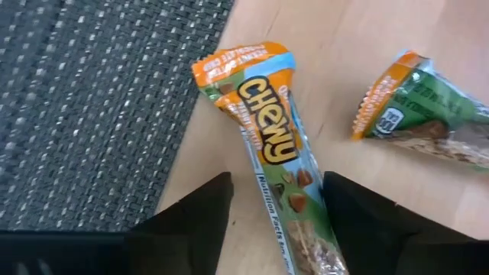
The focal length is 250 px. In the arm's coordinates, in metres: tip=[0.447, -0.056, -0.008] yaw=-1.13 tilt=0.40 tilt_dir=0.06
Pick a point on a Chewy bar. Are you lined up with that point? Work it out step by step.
Chewy bar: at (263, 137)
Going straight down, the gripper lands at: (269, 182)
Gap right in the image ≈ -0.008 m
Gap up in the image ≈ 0.018 m
Image right, in the arm's axes = (cos(yaw), sin(yaw)) = (cos(-1.13), sin(-1.13)) = (0.427, -0.904)
Image up, in the arm's axes = (-sin(yaw), cos(yaw)) = (0.904, 0.427)
Move = gap right × image right + gap up × image up = -0.008 × (0.427, -0.904) + 0.018 × (0.904, 0.427) = (0.013, 0.015) m
New position = tip + move = (0.447, -0.056) + (0.013, 0.015) = (0.460, -0.041) m
Distance to move = √(0.013² + 0.015²) = 0.01985 m
Lined up (within 0.02 m)? 0.01985 < 0.02, so yes
